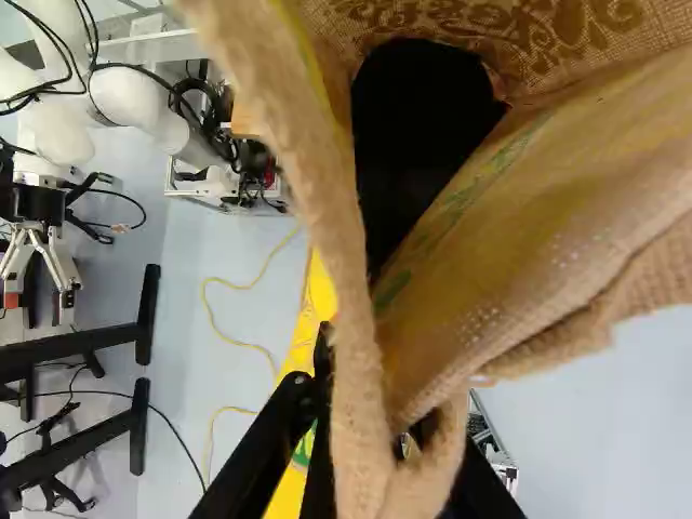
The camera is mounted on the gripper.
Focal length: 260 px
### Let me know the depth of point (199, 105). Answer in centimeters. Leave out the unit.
88.2

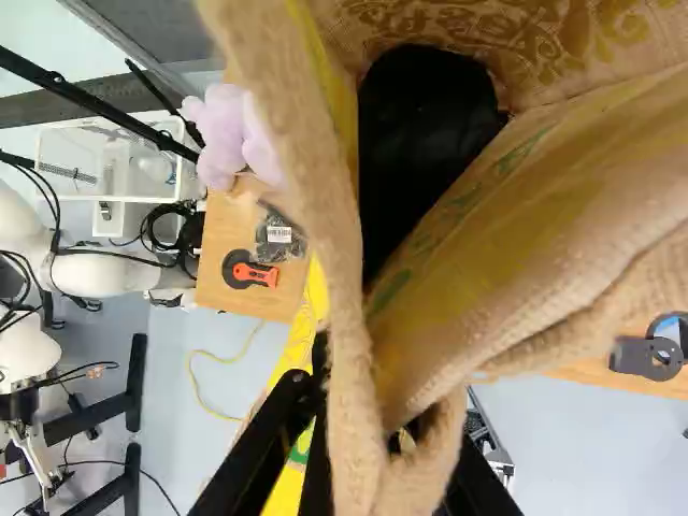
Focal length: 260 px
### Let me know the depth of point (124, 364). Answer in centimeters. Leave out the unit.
158.1

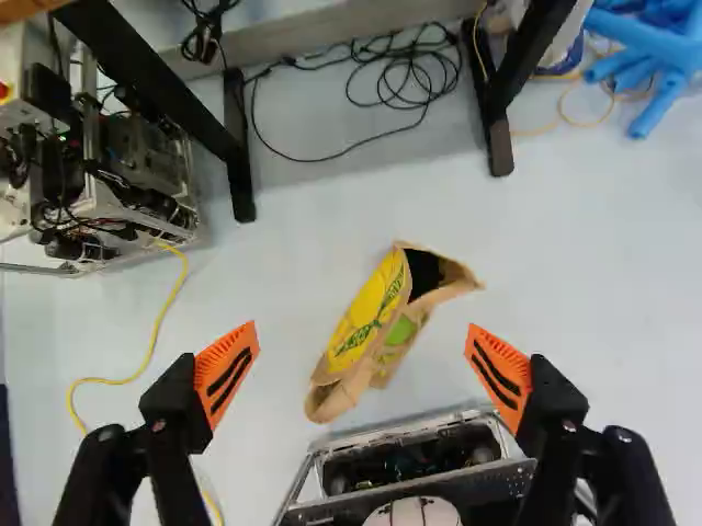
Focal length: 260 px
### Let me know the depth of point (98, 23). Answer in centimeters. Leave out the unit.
38.7

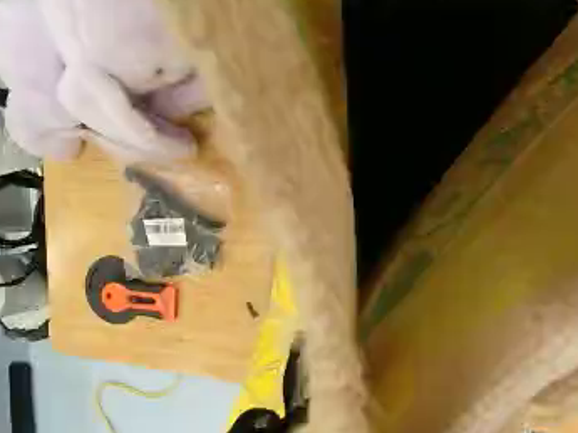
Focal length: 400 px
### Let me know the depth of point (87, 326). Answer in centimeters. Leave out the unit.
59.9

